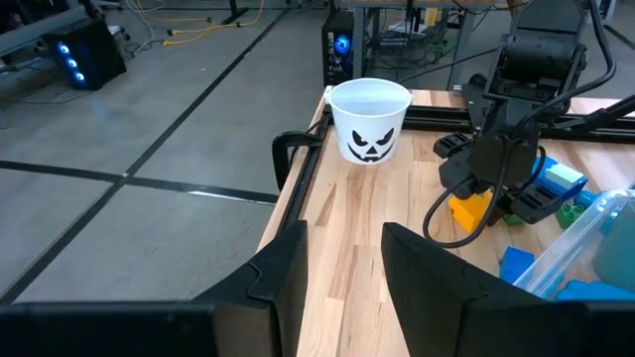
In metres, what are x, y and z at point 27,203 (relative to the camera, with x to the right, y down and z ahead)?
(-1.693, 0.128, 1.841)

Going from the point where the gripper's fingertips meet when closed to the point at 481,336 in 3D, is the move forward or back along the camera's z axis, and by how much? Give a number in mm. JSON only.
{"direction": "back", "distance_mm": 56}

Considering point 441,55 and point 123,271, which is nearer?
point 123,271

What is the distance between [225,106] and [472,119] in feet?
7.30

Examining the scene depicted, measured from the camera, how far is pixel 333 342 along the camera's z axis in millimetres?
377

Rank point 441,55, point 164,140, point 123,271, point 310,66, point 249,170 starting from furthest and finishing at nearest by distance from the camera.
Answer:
point 310,66 → point 441,55 → point 164,140 → point 249,170 → point 123,271

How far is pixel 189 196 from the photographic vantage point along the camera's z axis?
1814mm

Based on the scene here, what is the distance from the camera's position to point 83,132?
2.40m

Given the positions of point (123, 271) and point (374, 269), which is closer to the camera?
point (374, 269)

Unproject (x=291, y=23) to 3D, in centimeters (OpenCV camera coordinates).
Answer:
(-36.1, -202.0, 407.8)

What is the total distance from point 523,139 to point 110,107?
121.89 inches

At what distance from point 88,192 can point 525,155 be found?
7.302 ft

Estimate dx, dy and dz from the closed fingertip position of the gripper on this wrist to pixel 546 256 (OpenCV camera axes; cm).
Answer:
(19.2, 4.8, 17.4)

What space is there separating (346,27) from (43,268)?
2.29 meters

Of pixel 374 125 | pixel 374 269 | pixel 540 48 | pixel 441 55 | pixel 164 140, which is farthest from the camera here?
pixel 441 55

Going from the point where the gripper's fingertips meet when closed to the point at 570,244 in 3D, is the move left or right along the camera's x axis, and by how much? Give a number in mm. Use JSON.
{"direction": "right", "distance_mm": 216}

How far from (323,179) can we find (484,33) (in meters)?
3.37

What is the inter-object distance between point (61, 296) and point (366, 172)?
1542 mm

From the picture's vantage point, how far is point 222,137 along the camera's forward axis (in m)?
2.24

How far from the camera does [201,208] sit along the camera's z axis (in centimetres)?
174.1

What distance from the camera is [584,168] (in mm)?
577

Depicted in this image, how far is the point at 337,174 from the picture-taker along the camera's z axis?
1.975 feet

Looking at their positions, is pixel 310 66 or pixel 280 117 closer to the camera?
pixel 280 117

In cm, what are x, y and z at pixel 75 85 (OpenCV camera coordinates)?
(-225.1, -88.7, 293.6)

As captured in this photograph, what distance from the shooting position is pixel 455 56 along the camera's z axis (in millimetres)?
1859

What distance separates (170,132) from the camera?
2325 mm

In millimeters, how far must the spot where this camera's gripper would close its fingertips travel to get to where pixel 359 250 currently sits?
376
